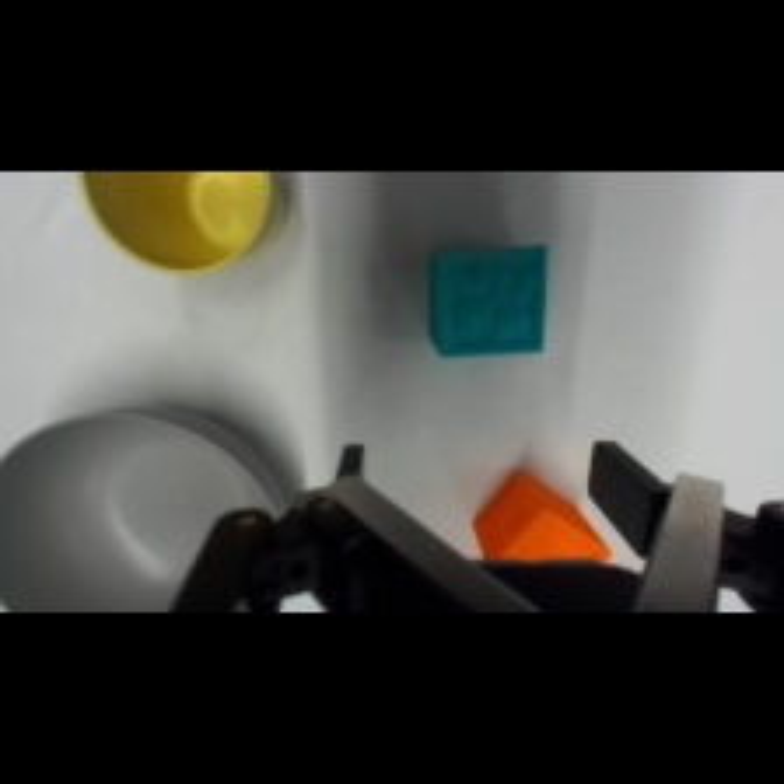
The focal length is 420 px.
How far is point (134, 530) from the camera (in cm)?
30.0
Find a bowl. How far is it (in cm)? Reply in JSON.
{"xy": [124, 509], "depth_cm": 29.5}
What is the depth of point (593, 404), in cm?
28.6
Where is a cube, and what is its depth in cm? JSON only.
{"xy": [488, 302], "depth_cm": 21.9}
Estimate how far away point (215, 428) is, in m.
0.248
